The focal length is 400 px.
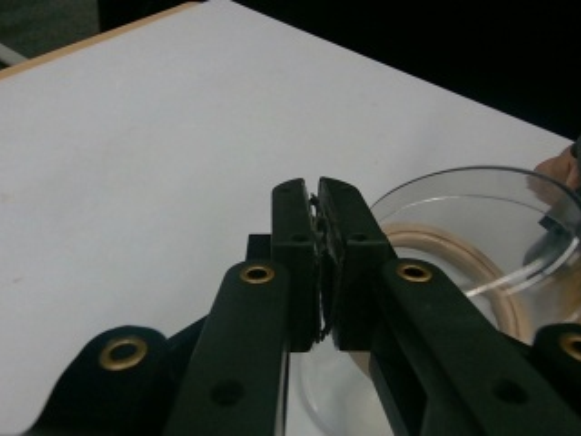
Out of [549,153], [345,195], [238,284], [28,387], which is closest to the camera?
[238,284]

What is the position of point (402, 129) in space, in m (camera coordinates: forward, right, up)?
(0.419, 0.118, 0.093)

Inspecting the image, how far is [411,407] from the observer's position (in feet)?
0.222

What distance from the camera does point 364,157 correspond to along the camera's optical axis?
374 mm

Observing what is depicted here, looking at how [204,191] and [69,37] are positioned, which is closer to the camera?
[204,191]

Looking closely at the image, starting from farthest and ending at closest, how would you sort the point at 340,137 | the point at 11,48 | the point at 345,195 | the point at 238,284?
the point at 11,48
the point at 340,137
the point at 345,195
the point at 238,284

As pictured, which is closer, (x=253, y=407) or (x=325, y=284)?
(x=253, y=407)

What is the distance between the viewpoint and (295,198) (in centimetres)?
10.6

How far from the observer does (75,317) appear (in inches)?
8.57

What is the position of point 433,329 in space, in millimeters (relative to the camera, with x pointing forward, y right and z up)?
(61, 22, -17)

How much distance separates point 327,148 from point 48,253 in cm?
24.3

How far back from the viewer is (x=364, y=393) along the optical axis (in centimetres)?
22.3

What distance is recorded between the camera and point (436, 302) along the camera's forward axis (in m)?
0.067

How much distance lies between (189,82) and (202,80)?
0.046ft

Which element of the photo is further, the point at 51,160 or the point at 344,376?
the point at 51,160

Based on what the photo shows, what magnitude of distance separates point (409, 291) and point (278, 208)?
0.136 ft

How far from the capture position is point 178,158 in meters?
0.322

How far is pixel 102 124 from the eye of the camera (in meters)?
0.331

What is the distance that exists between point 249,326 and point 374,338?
0.032 metres

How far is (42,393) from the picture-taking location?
0.189 metres

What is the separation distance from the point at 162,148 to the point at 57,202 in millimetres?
93

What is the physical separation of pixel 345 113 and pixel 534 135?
0.232m

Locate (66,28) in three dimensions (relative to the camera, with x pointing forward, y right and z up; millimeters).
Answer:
(1692, -981, 830)
